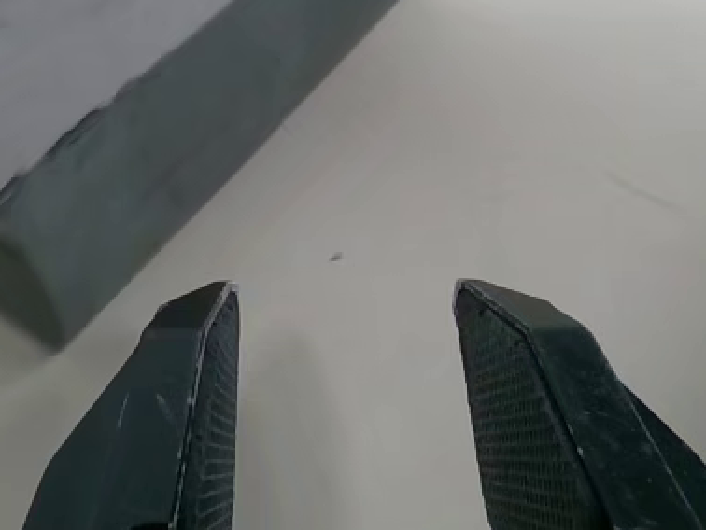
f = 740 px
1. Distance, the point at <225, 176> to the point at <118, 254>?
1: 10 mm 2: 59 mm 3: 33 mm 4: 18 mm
3: 33 mm
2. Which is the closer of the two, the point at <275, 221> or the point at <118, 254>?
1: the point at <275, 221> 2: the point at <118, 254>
2: the point at <118, 254>
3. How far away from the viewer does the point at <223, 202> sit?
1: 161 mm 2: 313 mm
1: 161 mm
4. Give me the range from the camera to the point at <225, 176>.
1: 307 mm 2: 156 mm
2: 156 mm
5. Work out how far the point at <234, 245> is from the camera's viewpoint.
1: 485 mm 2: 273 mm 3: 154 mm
3: 154 mm
